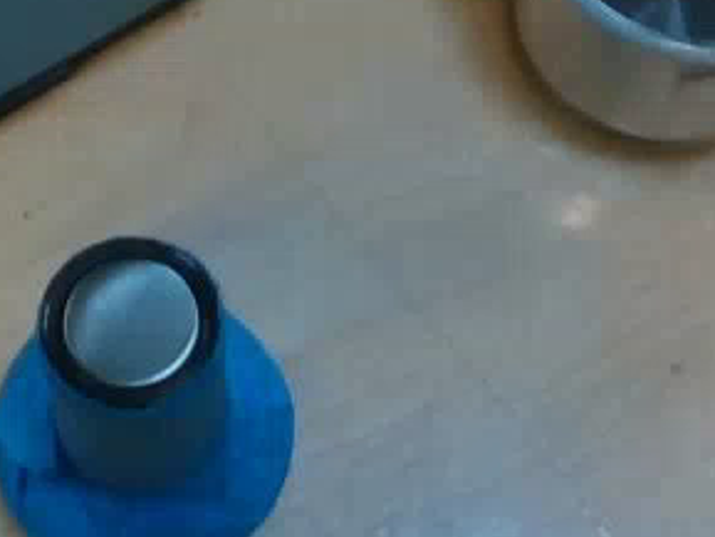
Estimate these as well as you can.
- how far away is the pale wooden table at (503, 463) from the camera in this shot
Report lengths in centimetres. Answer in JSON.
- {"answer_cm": 26.7}
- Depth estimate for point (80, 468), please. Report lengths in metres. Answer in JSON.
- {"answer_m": 0.230}
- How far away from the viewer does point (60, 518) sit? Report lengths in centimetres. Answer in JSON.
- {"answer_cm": 24.0}
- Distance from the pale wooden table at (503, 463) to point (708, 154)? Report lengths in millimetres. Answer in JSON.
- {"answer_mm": 75}
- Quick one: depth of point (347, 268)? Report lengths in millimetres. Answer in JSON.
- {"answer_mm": 277}
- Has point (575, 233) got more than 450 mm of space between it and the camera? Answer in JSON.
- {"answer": false}
